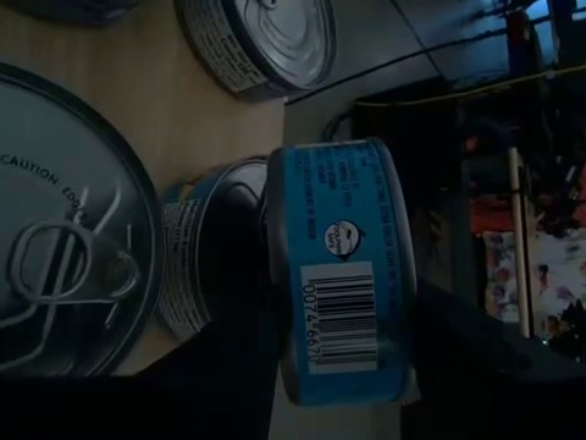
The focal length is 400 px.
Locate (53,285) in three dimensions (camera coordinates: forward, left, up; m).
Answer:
(0.099, 0.060, -0.016)

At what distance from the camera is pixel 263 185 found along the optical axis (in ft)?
0.517

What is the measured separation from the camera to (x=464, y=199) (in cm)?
270.0

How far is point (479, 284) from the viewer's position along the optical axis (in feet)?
8.966

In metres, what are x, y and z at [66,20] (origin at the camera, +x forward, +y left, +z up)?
(0.128, 0.073, 0.065)

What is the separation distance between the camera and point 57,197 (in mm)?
102

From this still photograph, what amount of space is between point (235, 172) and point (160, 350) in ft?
0.246

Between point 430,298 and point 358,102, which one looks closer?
point 430,298

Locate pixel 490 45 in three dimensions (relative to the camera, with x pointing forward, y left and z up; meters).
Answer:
(3.116, -1.577, 1.391)

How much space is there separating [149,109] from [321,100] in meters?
2.010

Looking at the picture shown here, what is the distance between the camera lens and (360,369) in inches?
3.80

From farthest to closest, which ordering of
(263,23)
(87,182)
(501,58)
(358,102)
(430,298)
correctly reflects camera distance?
(501,58), (358,102), (263,23), (87,182), (430,298)

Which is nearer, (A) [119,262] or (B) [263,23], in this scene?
(A) [119,262]

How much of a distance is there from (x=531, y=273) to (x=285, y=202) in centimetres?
266.0

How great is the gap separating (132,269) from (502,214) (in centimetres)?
291.2

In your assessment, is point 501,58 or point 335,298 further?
point 501,58

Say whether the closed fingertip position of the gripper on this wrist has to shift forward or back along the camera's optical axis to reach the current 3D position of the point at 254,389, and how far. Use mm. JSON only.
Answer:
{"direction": "back", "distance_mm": 32}

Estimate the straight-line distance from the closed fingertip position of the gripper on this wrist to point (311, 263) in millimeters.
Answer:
19

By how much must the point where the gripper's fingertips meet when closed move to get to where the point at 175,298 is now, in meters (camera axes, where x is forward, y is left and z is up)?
(0.036, 0.056, -0.010)

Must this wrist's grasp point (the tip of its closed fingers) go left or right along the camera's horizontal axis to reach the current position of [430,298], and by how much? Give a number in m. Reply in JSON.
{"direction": "right", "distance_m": 0.018}

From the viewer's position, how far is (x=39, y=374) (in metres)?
0.095

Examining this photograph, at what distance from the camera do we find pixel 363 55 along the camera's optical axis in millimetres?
2489

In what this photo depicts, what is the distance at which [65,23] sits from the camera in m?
0.133

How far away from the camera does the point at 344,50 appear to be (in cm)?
229.5

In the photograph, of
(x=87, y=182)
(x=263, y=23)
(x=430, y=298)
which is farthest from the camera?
(x=263, y=23)

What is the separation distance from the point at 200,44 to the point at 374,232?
0.129 metres
